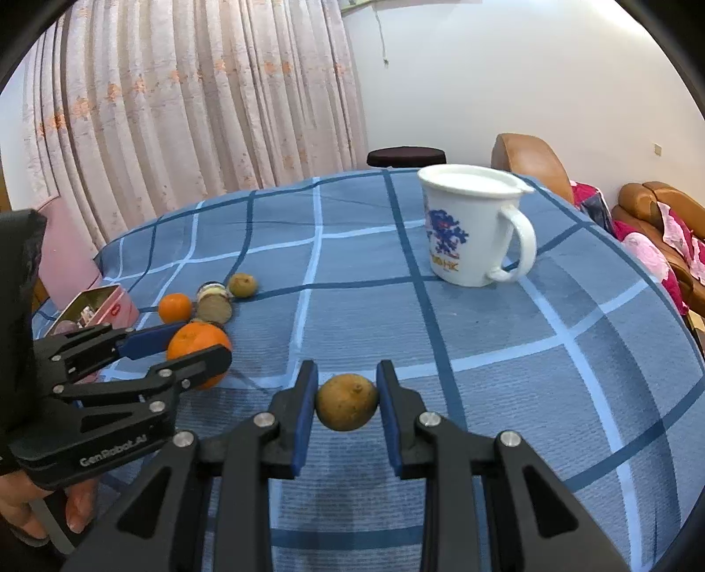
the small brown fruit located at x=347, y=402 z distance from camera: 10.3 cm
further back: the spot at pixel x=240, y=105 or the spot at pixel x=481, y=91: the spot at pixel x=481, y=91
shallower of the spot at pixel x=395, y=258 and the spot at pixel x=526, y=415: the spot at pixel x=526, y=415
